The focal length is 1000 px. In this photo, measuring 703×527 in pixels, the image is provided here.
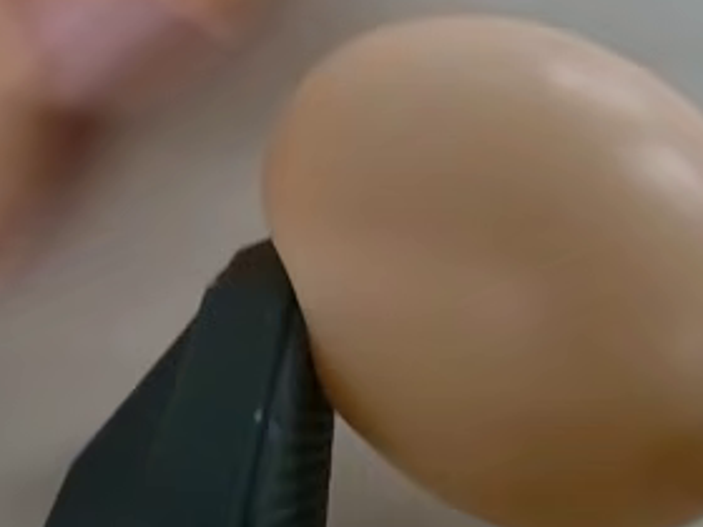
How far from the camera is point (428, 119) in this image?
0.246 feet

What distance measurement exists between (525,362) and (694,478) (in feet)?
0.049

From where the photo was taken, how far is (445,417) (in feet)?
0.237

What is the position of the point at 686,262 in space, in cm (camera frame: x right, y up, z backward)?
(2.4, 0.0, -6.8)

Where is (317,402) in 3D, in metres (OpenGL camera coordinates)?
(-0.003, -0.011, -0.081)

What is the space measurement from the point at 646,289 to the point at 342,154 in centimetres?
2.5

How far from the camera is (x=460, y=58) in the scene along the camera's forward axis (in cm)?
7.8

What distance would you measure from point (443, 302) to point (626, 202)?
15 mm

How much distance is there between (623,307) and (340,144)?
1.00 inches

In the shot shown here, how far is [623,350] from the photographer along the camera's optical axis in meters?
0.068

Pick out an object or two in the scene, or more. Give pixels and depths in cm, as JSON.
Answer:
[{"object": "egg", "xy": [533, 277], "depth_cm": 7.0}]

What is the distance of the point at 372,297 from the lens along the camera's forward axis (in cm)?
7.5

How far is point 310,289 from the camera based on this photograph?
0.255 feet

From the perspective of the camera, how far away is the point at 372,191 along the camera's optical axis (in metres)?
0.076

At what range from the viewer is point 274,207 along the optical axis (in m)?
0.083
